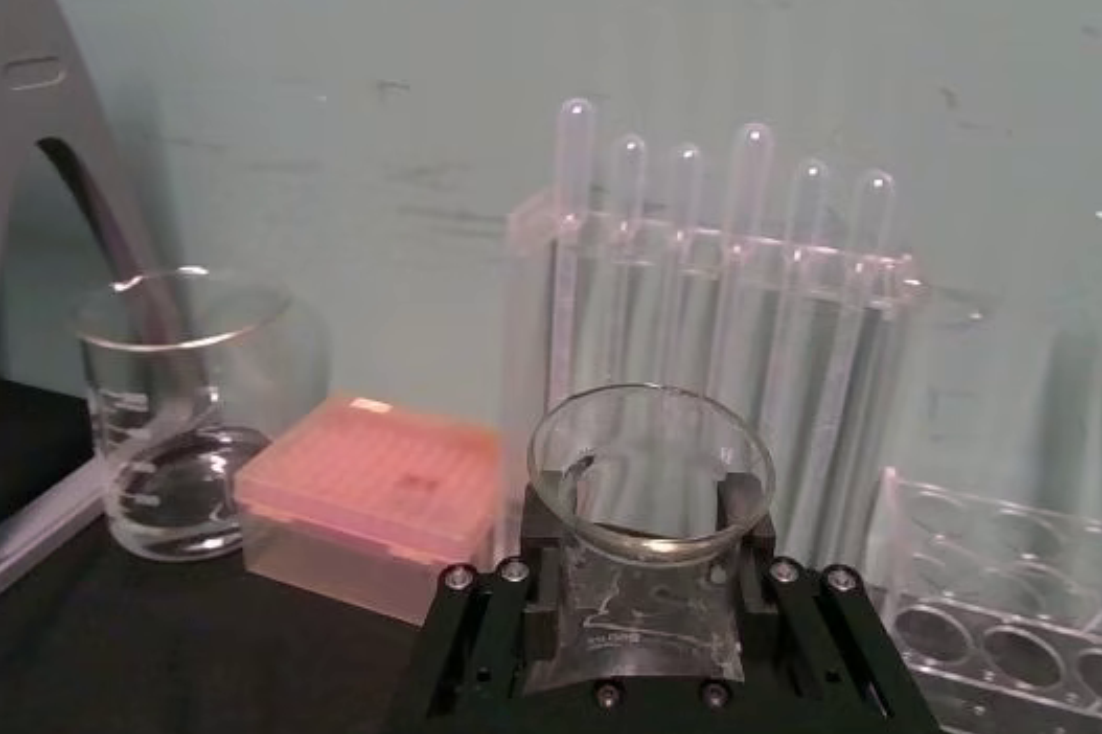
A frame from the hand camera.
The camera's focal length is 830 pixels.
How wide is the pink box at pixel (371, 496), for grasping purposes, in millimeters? 119 millimeters
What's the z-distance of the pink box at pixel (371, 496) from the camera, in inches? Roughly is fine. 14 inches
